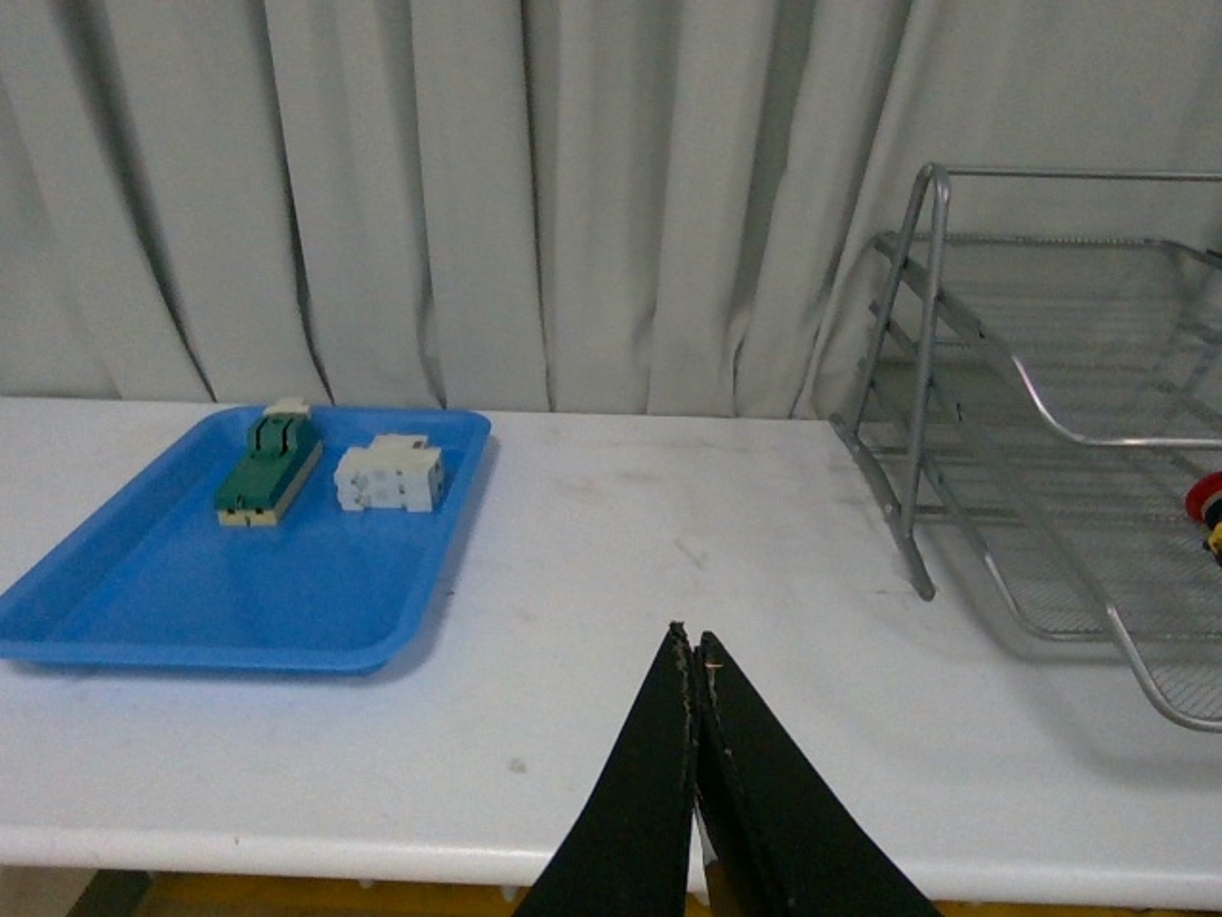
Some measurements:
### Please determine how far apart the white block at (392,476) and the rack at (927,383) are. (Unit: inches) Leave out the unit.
16.2

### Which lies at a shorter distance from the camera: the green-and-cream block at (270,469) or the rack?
rack

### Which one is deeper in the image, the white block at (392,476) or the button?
white block

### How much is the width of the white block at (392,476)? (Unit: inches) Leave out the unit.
3.4

